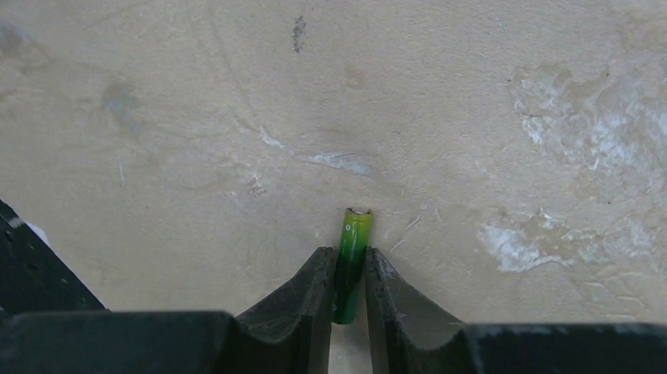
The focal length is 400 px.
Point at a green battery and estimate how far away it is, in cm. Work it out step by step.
Position in the image: (357, 222)
Edges: (338, 324), (360, 209)
Size in the image = √((360 - 338)² + (324 - 209)²) = 117 px
Real size ≈ 4.5 cm
Depth = focal length · real size / size in the image = 400 · 4.5 / 117 = 15.4 cm
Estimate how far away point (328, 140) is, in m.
0.15
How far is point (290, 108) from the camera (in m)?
0.15
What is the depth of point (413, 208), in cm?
14.9
